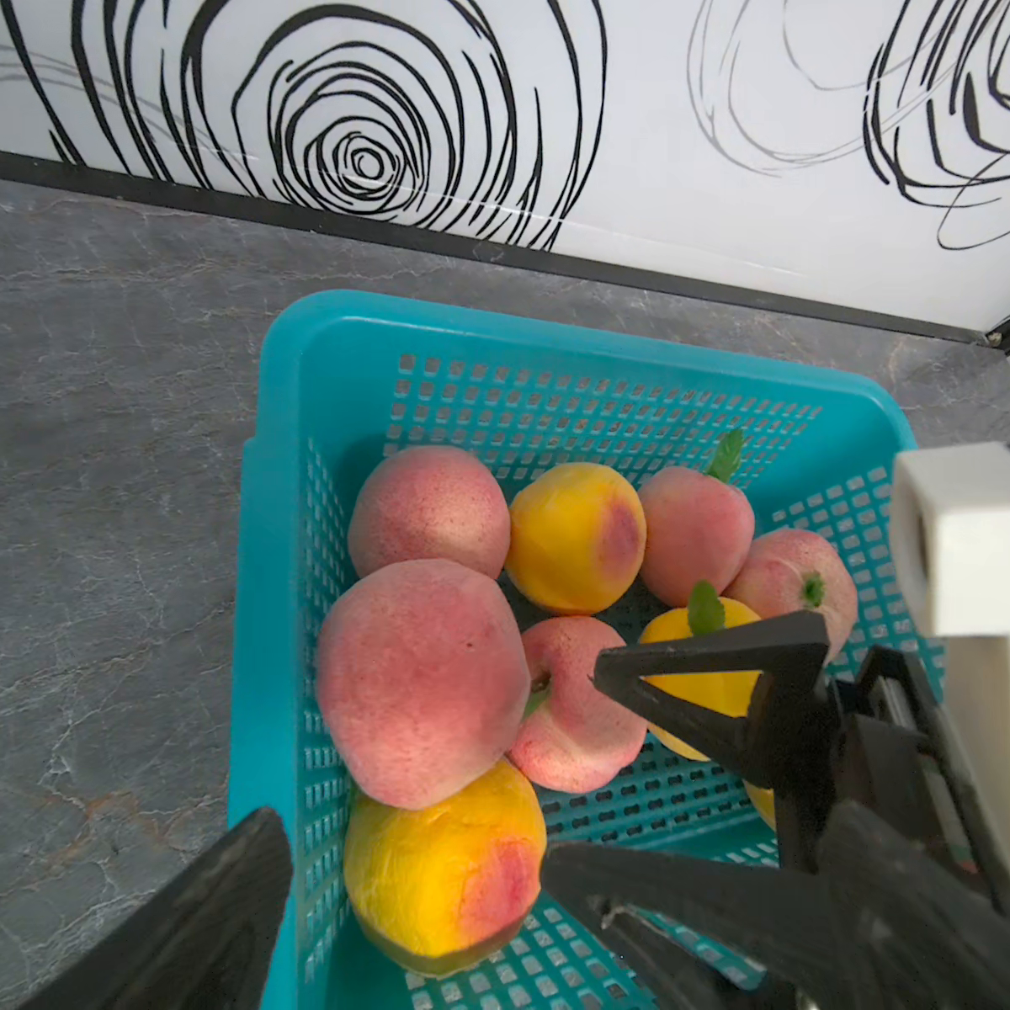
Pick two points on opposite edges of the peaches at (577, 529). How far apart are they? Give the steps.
Physical size ~ 7.0 cm
Opposite edges: (570, 615), (584, 463)
Size in the image = sqrt((584 - 570)**2 + (615 - 463)**2) = 153 px
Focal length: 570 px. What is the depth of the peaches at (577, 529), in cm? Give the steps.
Distance = focal length * physical size / size in the image = 570 * 7.0 / 153 = 26.1 cm
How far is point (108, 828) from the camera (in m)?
0.219
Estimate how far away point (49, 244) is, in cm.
28.4
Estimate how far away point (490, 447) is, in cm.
29.8
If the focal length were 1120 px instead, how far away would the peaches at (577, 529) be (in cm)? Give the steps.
Distance = focal length * physical size / size in the image = 1120 * 7.0 / 153 = 51.2 cm
